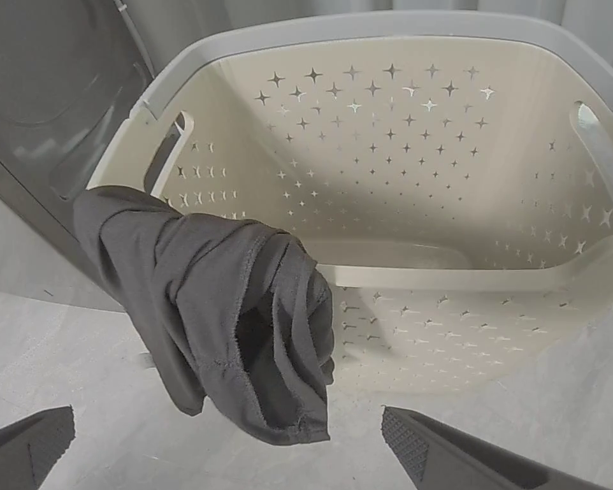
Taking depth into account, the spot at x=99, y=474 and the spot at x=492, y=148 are 68.2 centimeters apart.
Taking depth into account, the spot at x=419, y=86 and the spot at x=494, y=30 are 9.3 centimeters apart.
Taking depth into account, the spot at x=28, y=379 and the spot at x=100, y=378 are 18.2 centimeters apart.
